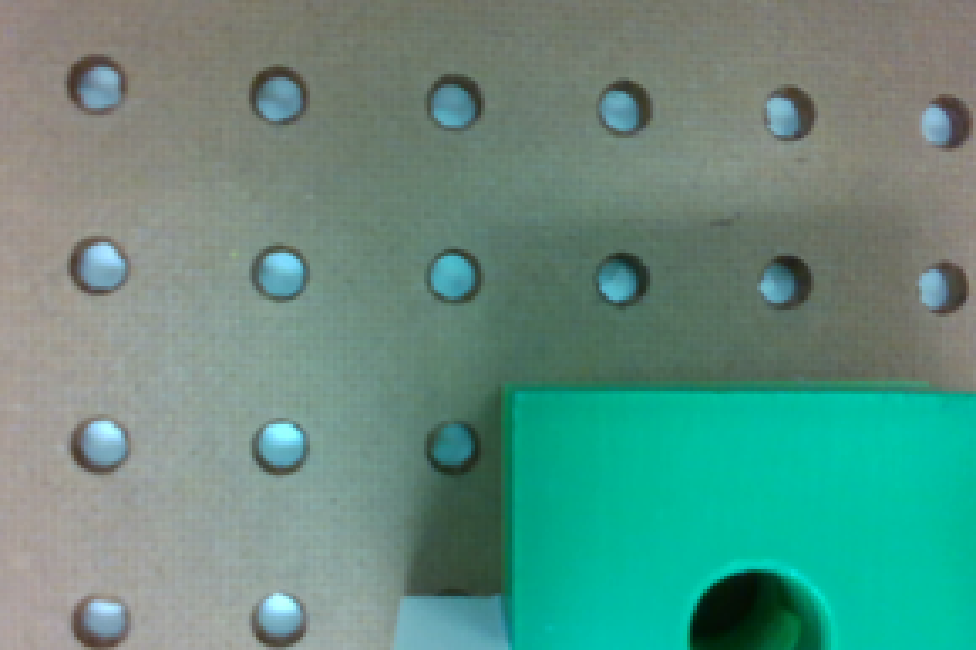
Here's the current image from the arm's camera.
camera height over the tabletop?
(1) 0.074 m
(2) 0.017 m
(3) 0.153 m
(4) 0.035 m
(3) 0.153 m
